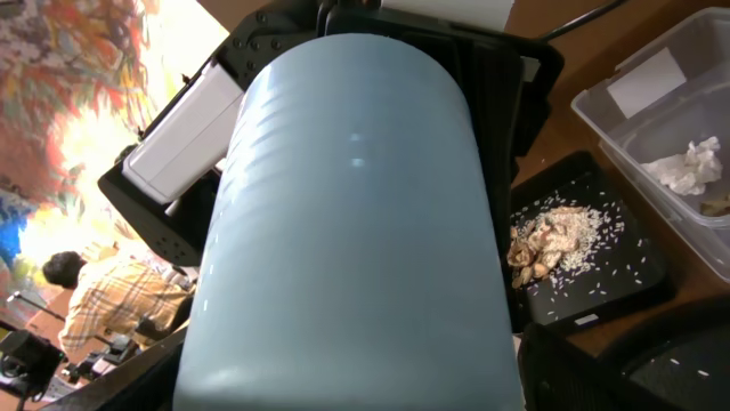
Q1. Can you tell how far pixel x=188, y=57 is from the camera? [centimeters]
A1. 239 cm

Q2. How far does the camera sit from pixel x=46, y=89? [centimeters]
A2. 256 cm

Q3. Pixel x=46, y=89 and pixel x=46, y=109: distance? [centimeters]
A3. 15 cm

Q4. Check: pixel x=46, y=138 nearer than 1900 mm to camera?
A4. nope

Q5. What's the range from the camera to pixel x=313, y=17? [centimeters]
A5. 23 cm

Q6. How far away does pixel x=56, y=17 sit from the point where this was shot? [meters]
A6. 2.32 m

